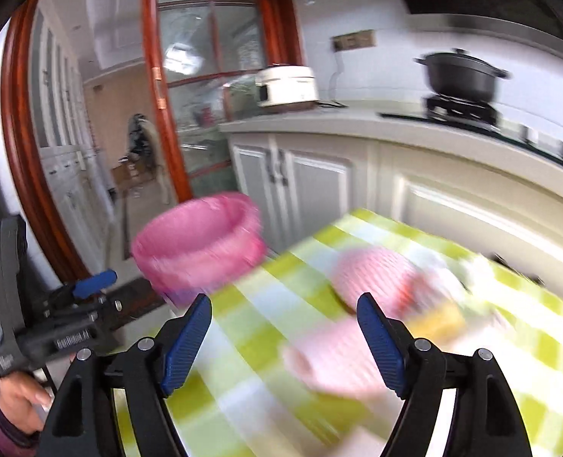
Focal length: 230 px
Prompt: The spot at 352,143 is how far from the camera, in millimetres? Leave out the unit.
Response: 500

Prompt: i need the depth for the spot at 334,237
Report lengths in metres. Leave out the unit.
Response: 0.436

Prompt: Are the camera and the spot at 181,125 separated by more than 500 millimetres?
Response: yes

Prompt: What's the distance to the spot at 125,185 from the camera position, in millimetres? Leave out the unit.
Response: 4062

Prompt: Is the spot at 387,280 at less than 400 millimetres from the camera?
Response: yes

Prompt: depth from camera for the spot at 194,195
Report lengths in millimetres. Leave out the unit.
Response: 1192

